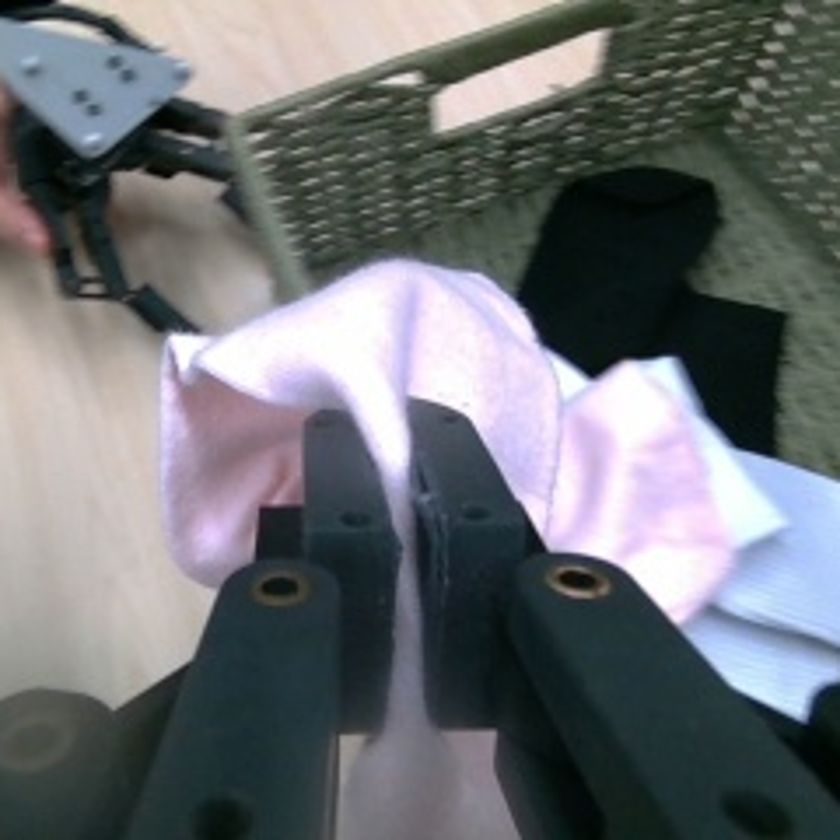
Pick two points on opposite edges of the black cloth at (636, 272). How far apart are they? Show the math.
Real size ≈ 11.9 cm
Edge pixels: (544, 229), (781, 342)
Apparent size = √((781 − 544)² + (342 − 229)²) = 263 px
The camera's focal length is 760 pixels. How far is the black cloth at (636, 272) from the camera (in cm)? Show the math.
Distance from the camera = focal length × real size ÷ apparent size = 760 × 11.9 ÷ 263 = 34.4 cm
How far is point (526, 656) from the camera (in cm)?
6.8
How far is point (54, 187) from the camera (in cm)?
35.7
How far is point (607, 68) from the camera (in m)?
0.34
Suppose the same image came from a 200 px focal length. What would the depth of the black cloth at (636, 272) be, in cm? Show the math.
Distance from the camera = focal length × real size ÷ apparent size = 200 × 11.9 ÷ 263 = 9.0 cm
